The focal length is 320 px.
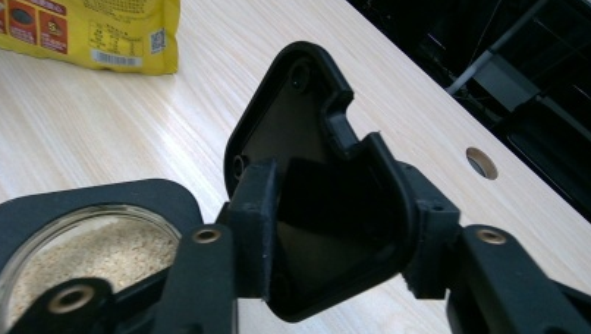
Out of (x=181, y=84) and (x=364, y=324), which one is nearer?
(x=364, y=324)

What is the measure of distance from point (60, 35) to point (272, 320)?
24.6cm

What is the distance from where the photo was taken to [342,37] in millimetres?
446

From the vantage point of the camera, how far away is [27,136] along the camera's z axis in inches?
8.18

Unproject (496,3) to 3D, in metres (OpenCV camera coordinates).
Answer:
(0.973, -0.792, 1.509)

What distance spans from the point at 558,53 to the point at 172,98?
6.188 feet

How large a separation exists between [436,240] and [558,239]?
0.42 meters

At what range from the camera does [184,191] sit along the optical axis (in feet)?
0.46

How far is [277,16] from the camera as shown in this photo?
0.41 metres

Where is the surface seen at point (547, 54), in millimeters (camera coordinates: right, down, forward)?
(1217, -542, 1502)

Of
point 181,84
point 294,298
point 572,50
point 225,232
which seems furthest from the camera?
point 572,50

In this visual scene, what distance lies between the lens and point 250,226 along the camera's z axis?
0.07m

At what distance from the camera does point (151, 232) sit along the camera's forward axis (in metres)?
0.13

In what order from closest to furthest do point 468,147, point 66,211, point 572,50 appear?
point 66,211 → point 468,147 → point 572,50

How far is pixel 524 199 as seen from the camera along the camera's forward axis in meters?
0.39

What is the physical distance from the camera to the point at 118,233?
0.418 ft

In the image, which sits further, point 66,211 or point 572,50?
point 572,50

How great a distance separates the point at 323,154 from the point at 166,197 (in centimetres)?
8.4

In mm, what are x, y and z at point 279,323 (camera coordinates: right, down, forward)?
(-10, 100, 204)

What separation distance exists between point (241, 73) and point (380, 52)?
244 millimetres

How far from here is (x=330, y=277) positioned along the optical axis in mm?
81

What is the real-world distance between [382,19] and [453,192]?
1.70m
